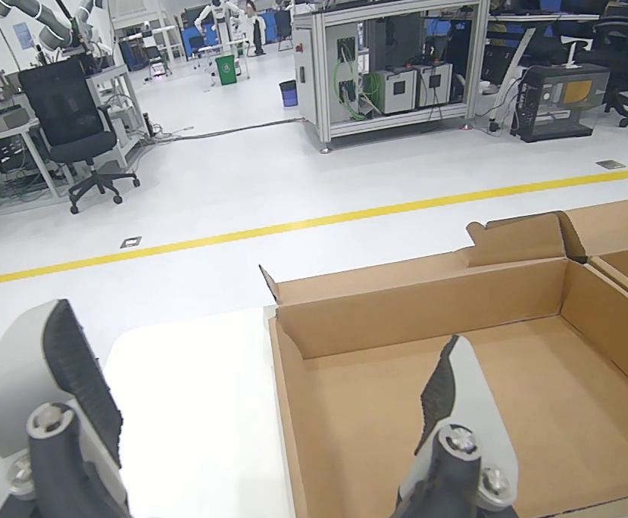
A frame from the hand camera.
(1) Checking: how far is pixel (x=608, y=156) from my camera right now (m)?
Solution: 2.55 meters
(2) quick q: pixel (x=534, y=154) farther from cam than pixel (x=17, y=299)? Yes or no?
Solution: yes
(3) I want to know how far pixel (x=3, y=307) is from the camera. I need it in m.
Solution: 1.71 meters
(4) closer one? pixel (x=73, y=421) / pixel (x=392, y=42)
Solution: pixel (x=73, y=421)
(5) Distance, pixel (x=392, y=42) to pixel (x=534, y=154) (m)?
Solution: 1.44 meters
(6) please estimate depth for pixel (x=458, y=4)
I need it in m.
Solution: 2.84 meters
